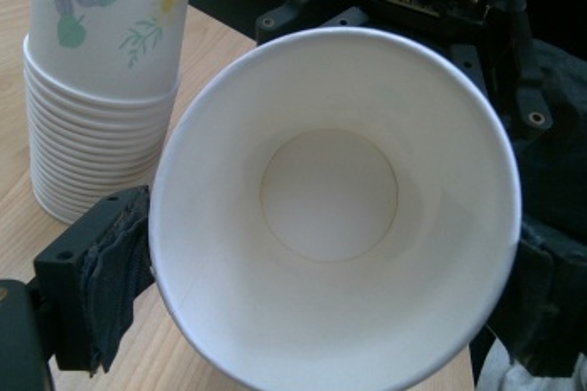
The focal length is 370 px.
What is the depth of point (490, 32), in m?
0.15
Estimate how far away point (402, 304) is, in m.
0.09
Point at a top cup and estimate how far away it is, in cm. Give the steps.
Pixel: (102, 42)
Opposite edges: (29, 50), (179, 50)
Size in the image = 179 - 29 = 150 px
Physical size ≈ 6.3 cm
Distance from the camera = focal length * physical size / size in the image = 370 * 6.3 / 150 = 15.5 cm
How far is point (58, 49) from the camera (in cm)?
14.8
